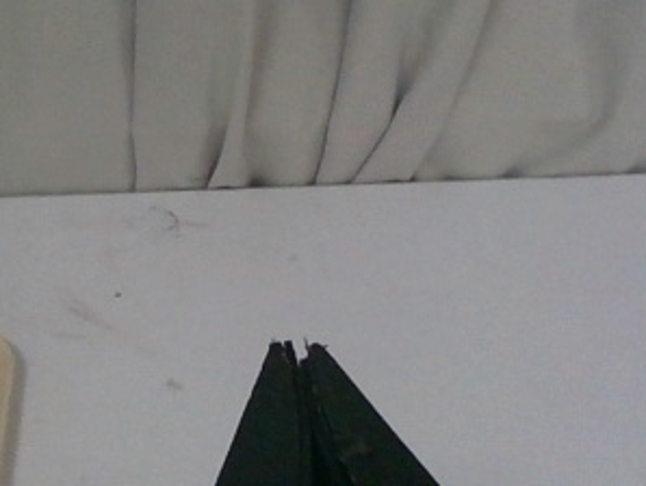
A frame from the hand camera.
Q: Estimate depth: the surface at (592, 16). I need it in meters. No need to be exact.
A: 0.54 meters
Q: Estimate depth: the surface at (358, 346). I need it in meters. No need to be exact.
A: 0.48 meters
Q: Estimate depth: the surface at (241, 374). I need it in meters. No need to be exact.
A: 0.45 meters
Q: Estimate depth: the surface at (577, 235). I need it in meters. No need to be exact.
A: 0.57 meters
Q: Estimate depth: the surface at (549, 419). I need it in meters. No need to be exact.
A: 0.45 meters
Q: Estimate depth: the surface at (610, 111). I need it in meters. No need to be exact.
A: 0.59 meters
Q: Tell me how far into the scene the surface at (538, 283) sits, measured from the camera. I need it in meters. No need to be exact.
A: 0.53 meters
